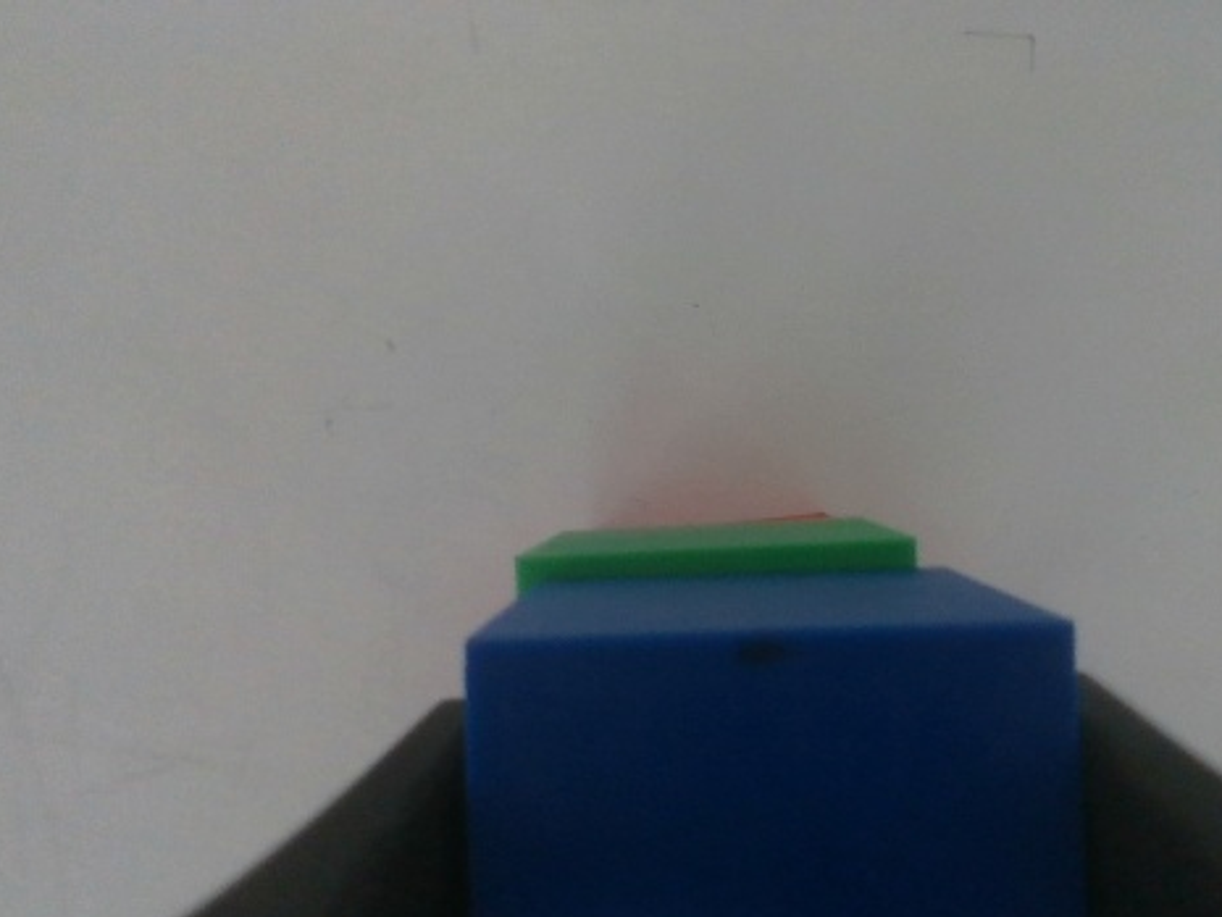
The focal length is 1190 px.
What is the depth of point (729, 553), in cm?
20.2
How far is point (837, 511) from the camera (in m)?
0.256
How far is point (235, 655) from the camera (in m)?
0.246
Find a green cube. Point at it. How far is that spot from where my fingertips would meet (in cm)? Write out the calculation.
Where the fingertips would meet: at (779, 783), depth ≈ 11.9 cm
Green cube: at (718, 555), depth ≈ 20.1 cm
Forward = object depth - fingertip depth = 20.1 - 11.9 = 8.2 cm
Right of the fingertips ≈ -0.8 cm
Down from the fingertips ≈ -1.7 cm
Total distance = √(forward² + right² + down²) = √(8.2² + (-0.8)² + (-1.7)²) = 8.4 cm
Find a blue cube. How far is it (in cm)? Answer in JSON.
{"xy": [768, 765], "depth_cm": 10.5}
